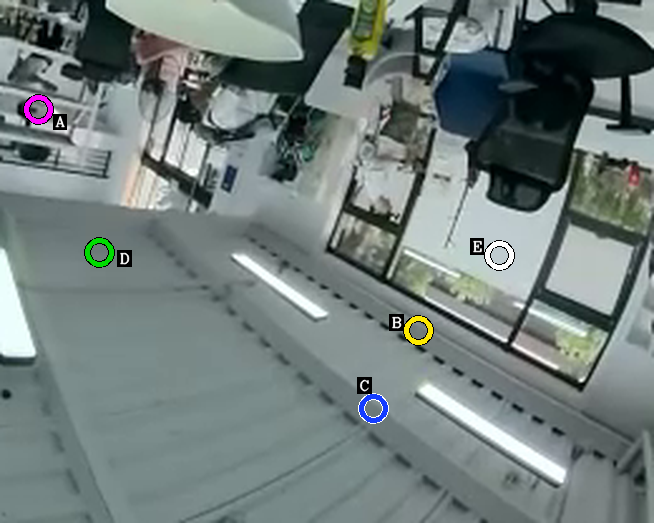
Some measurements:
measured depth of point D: 11.2 ft
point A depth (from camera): 8.4 ft
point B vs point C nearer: point C
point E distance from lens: 13.4 ft
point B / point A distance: 14.7 ft
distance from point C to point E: 6.7 ft
